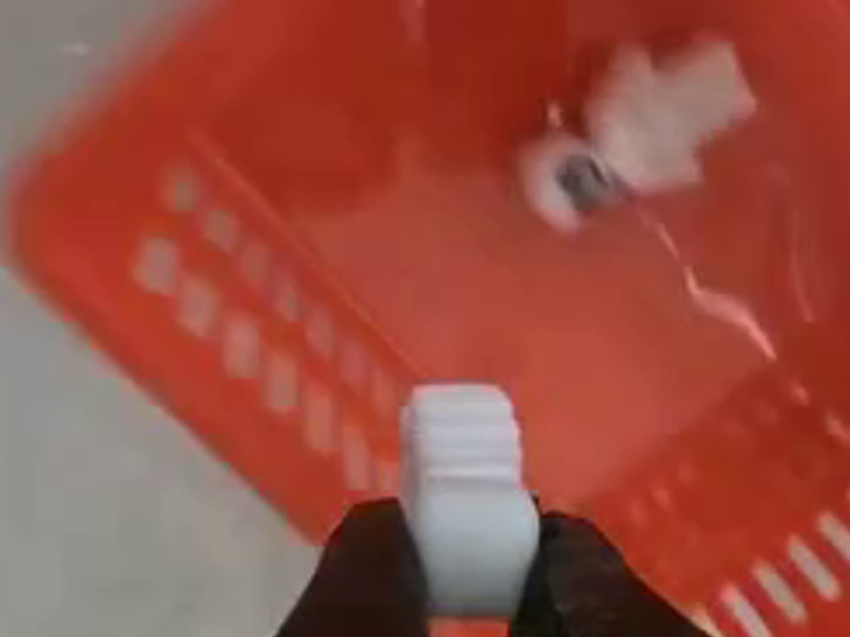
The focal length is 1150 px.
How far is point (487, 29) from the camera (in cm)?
16.6
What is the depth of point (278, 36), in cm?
16.0
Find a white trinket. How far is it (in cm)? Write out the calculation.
Location: (645, 124)
Edges: (557, 221), (729, 42)
Size in the image = √((729 - 557)² + (221 - 42)²) = 248 px
Real size ≈ 3.5 cm
Depth = focal length × real size / size in the image = 1150 × 3.5 / 248 = 16.2 cm
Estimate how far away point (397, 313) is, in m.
0.182
